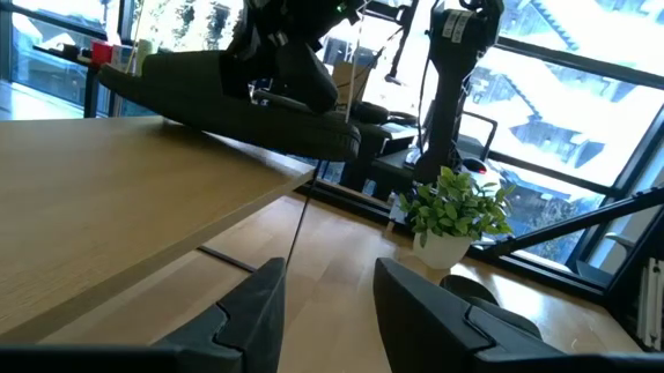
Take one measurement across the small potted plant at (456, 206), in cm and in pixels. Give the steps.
True size ≈ 11.4 cm
Edges: (439, 177), (476, 240)
Size in pixels = √((476 - 439)² + (240 - 177)²) = 73 px
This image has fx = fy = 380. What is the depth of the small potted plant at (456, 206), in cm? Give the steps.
Distance = focal length × true size / size in pixels = 380 × 11.4 / 73 = 59.3 cm
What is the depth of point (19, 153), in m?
0.237
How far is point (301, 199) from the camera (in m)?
0.784
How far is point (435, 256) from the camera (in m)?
0.624
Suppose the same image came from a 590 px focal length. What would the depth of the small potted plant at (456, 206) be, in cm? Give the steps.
Distance = focal length × true size / size in pixels = 590 × 11.4 / 73 = 92.1 cm
